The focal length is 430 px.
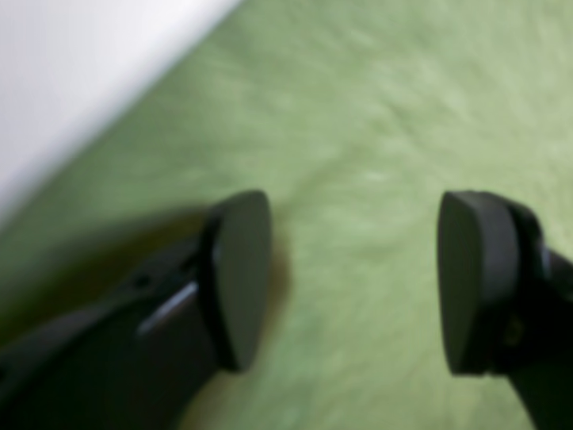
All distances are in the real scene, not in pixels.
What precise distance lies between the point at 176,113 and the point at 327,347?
0.330 ft

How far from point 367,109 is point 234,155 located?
59 mm

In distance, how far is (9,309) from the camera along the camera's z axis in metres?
0.12

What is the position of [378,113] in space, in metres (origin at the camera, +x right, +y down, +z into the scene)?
(0.037, -0.040, 0.172)

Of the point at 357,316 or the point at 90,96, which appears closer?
the point at 90,96

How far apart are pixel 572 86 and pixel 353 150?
0.575 feet

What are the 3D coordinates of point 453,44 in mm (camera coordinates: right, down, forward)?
(75, -77, 189)

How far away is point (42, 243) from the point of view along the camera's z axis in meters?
0.12

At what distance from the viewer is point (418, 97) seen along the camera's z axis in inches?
7.14

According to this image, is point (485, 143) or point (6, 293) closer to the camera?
point (6, 293)

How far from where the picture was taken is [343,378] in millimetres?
173

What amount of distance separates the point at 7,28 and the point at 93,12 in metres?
0.02

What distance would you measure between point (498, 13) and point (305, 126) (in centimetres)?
12.7

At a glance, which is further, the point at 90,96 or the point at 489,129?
the point at 489,129

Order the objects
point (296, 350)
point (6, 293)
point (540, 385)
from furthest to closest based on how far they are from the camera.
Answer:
point (296, 350), point (6, 293), point (540, 385)

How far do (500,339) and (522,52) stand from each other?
0.19 metres

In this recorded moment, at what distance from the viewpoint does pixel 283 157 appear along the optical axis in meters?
0.15

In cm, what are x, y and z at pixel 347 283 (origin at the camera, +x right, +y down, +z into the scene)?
(2.5, 2.8, 17.1)

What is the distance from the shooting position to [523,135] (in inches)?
8.76

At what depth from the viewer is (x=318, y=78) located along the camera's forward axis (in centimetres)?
15.7

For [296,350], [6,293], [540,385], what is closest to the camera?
[540,385]

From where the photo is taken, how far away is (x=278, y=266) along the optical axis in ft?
0.50

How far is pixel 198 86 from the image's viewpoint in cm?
13.5
